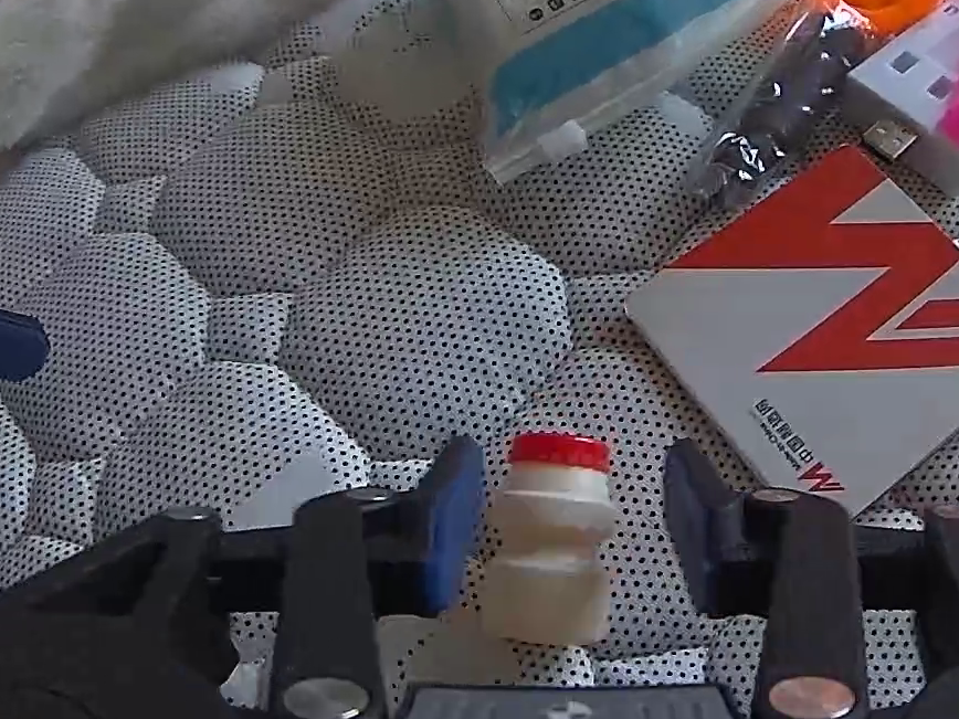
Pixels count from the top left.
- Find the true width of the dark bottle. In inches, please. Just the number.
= No dark bottle in this image.
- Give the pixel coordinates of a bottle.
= <547, 546>
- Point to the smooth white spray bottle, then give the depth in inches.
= No smooth white spray bottle in view.
